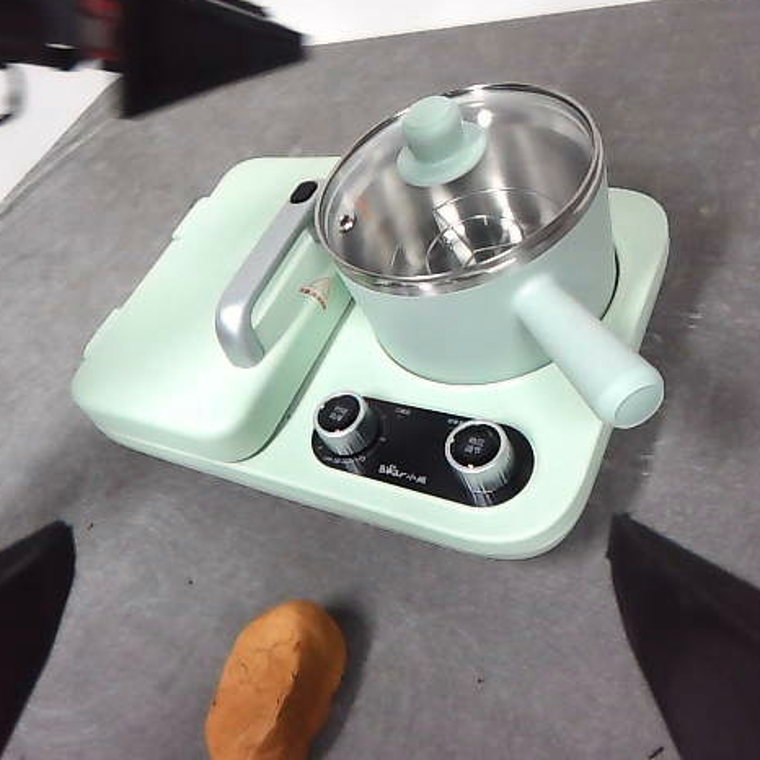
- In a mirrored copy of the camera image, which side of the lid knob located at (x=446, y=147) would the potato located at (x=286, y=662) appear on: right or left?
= right
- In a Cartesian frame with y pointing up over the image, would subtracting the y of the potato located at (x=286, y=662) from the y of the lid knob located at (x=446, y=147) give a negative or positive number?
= positive
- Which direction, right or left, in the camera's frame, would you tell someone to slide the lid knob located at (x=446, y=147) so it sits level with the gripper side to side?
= left
